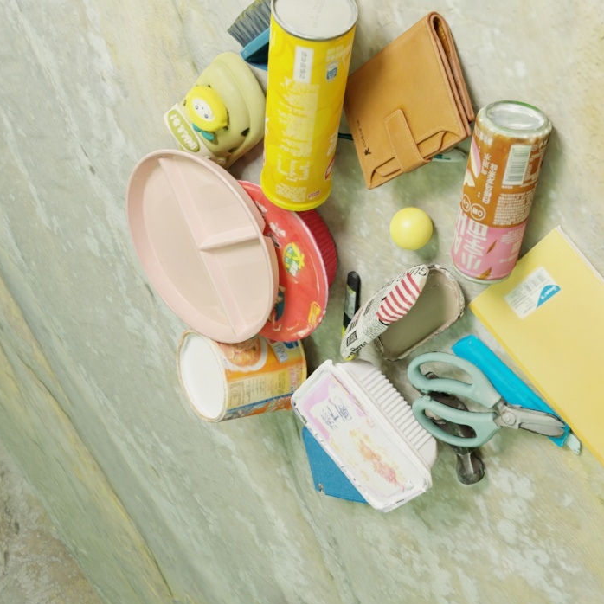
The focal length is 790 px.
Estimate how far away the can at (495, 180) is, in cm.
64.9
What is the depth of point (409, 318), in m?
0.76
